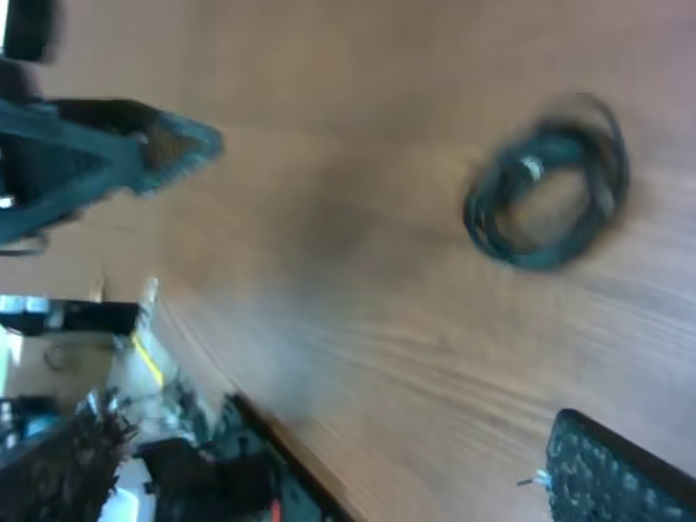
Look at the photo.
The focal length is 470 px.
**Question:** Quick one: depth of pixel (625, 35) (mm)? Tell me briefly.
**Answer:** 317 millimeters.

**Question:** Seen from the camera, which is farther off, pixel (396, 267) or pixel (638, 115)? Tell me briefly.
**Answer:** That's pixel (396, 267).

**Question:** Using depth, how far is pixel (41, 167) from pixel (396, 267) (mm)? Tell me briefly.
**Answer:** I'd say 312 millimeters.

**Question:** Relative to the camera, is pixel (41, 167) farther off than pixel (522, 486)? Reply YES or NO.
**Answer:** NO

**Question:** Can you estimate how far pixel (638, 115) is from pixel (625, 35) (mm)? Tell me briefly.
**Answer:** It's about 59 millimeters.

